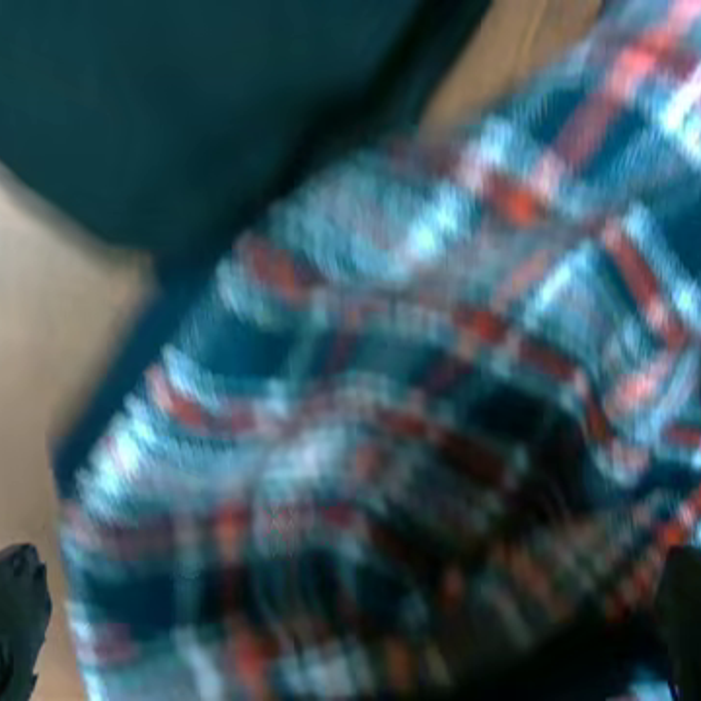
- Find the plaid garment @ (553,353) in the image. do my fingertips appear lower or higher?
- In the image, the fingertips appear lower than the plaid garment @ (553,353).
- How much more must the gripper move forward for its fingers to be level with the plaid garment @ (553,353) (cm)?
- Something like 7.6 centimetres.
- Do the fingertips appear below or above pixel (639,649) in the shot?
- The fingertips appear above pixel (639,649) in the shot.
